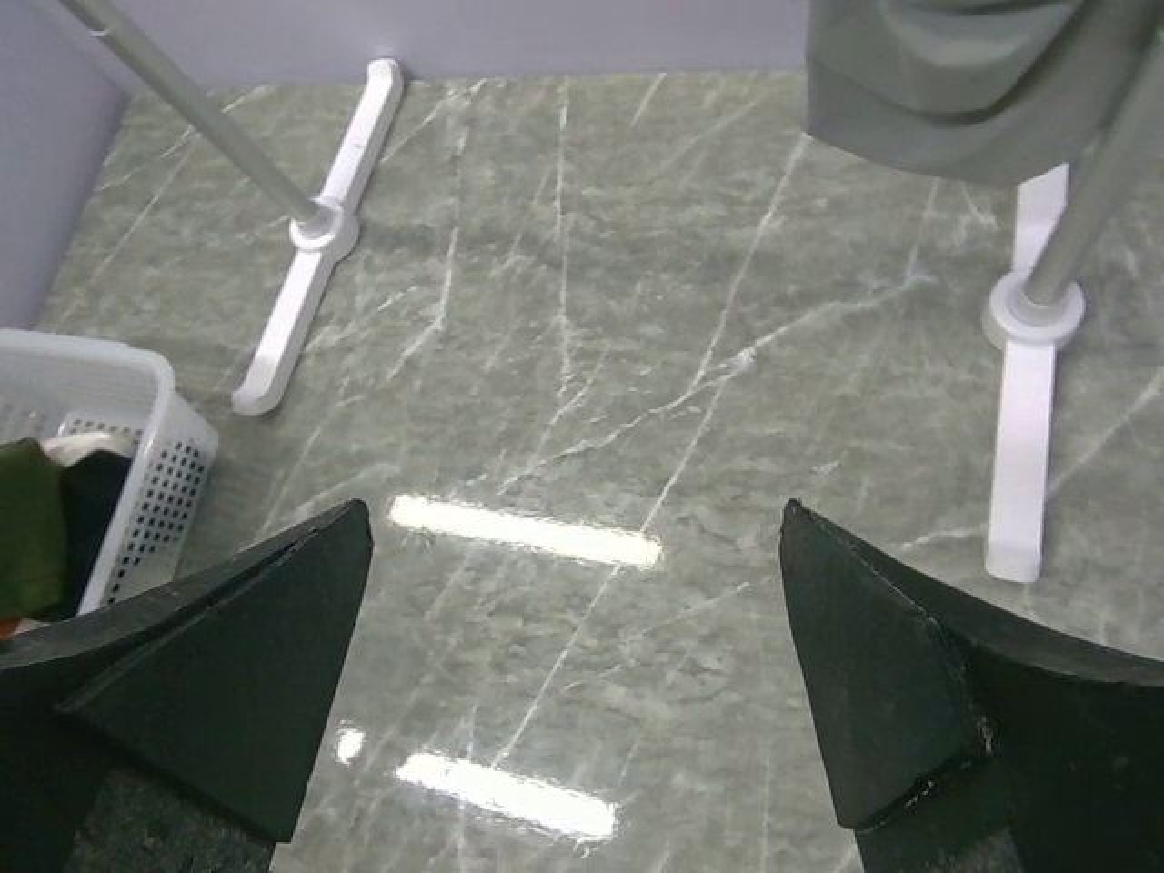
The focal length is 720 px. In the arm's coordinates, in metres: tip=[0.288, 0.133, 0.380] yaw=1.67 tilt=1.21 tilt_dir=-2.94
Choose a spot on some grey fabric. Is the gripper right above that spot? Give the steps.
Grey fabric: at (992, 91)
Spot straight below the gripper: (730, 626)
Gap right in the picture ≈ 0.138 m
Gap up in the picture ≈ 0.190 m
Picture right, in the arm's axes = (cos(yaw), sin(yaw)) = (cos(1.67), sin(1.67)) = (-0.099, 0.995)
Picture up, in the arm's axes = (-sin(yaw), cos(yaw)) = (-0.995, -0.099)
Move = gap right · picture right + gap up · picture up = 0.138 · (-0.099, 0.995) + 0.190 · (-0.995, -0.099) = (-0.203, 0.119) m
Target = tip + move = (0.288, 0.133) + (-0.203, 0.119) = (0.085, 0.252) m
Length of the move = √((-0.203)² + 0.119²) = 0.235 m
Lined up (within 0.02 m)? 0.235 ≥ 0.02, so no
